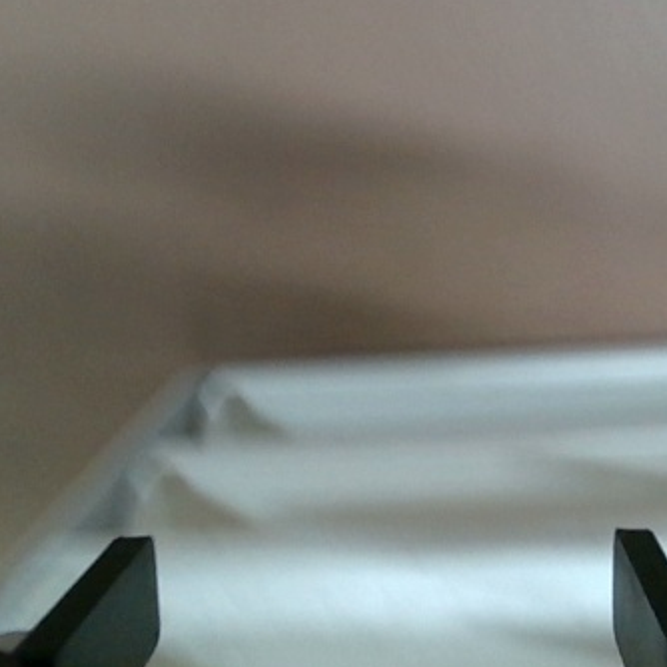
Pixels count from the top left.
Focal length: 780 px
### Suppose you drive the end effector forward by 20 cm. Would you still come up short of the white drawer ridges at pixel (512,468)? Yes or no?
No

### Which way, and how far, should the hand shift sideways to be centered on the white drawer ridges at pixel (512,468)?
35 mm to the right

